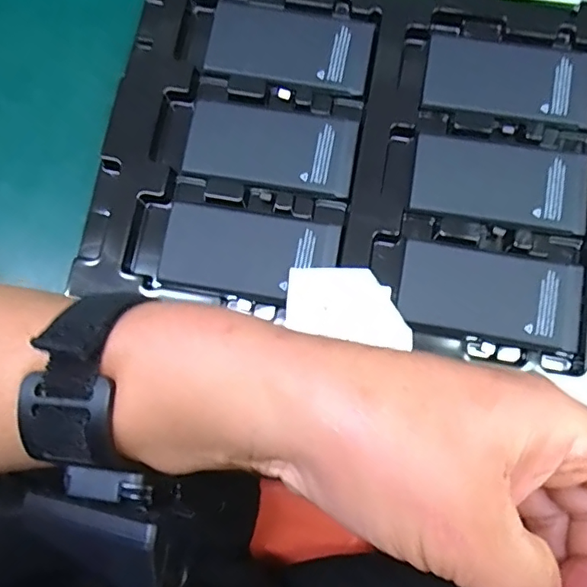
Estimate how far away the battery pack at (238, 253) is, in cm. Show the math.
Edges: (164, 238), (335, 264)
True size ≈ 8.8 cm
Apparent size = sqrt((335 - 164)^2 + (264 - 238)^2) = 173 px
Focal length ≈ 540 px
Depth = focal length * true size / apparent size = 540 * 8.8 / 173 = 27.5 cm
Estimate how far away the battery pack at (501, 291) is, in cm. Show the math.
Edges: (399, 283), (581, 312)
True size ≈ 9.1 cm
Apparent size = sqrt((581 - 399)^2 + (312 - 283)^2) = 184 px
Depth = focal length * true size / apparent size = 540 * 9.1 / 184 = 26.7 cm
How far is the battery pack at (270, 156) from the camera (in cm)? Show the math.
Edges: (188, 134), (353, 162)
True size ≈ 8.8 cm
Apparent size = sqrt((353 - 188)^2 + (162 - 134)^2) = 167 px
Depth = focal length * true size / apparent size = 540 * 8.8 / 167 = 28.5 cm
